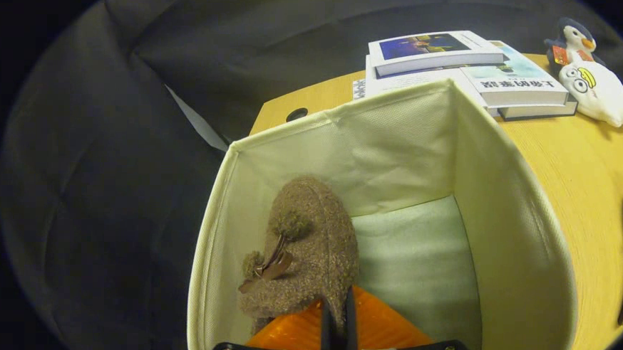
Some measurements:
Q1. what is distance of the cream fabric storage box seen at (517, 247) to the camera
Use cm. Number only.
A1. 8.3

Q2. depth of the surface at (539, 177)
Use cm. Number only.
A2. 19.7

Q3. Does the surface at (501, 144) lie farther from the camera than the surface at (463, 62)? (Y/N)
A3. N

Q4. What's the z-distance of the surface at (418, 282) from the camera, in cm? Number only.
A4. 18.8

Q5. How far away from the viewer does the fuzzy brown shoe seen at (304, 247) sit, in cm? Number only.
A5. 13.0

